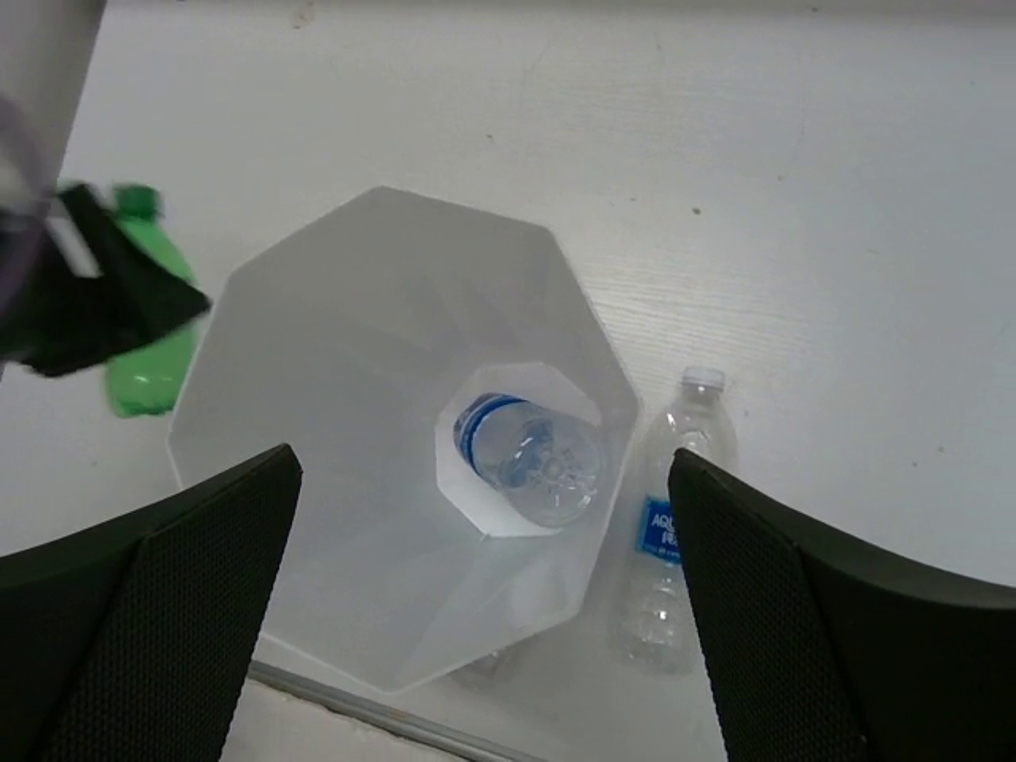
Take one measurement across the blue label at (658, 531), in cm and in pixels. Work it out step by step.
Actual span ≈ 4.1 cm
Endpoints: (658, 500), (658, 558)
Span in the image = 558 − 500 = 58 px
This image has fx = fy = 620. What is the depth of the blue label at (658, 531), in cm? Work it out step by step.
Depth = focal length × actual span ÷ span in the image = 620 × 4.1 ÷ 58 = 43.8 cm
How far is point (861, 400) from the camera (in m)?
0.485
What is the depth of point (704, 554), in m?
0.123
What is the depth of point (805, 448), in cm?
49.0
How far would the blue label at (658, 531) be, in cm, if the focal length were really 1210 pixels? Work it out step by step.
Depth = focal length × actual span ÷ span in the image = 1210 × 4.1 ÷ 58 = 85.5 cm
